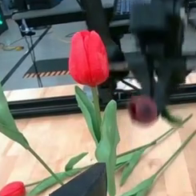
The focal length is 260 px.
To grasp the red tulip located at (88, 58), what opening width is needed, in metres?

roughly 0.033 metres

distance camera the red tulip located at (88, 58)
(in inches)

roughly 8.6 inches

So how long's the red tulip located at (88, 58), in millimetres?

roughly 46 millimetres

